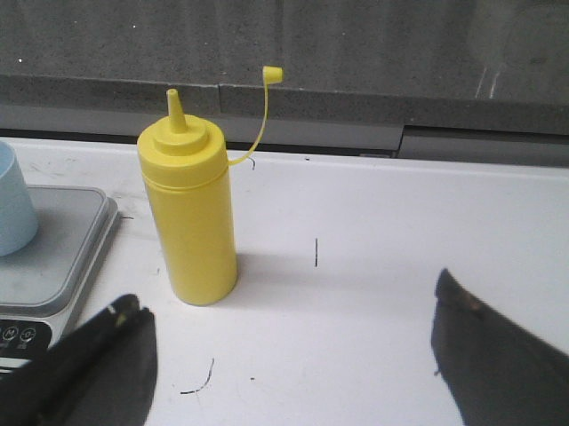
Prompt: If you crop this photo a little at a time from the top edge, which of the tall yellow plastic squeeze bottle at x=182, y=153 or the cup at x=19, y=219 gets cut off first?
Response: the tall yellow plastic squeeze bottle

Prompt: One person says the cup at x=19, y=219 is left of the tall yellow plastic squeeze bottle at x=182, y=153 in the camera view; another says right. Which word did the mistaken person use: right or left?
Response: right

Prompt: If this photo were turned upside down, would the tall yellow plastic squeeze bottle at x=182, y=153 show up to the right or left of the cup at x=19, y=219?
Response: left

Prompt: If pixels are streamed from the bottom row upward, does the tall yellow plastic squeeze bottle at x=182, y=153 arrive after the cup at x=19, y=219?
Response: yes

